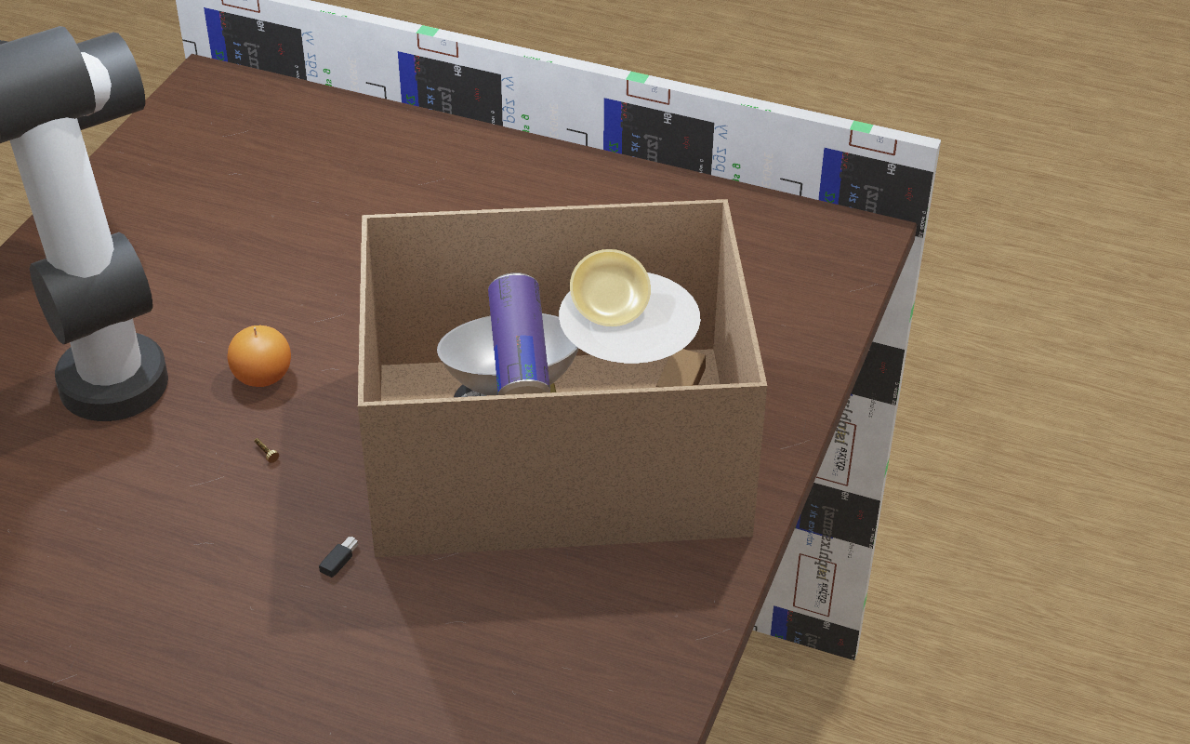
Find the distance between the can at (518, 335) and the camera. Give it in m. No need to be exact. 1.9
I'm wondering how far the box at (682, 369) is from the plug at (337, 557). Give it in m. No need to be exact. 0.4
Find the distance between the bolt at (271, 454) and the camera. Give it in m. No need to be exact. 2.0
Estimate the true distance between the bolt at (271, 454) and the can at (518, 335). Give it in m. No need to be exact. 0.3
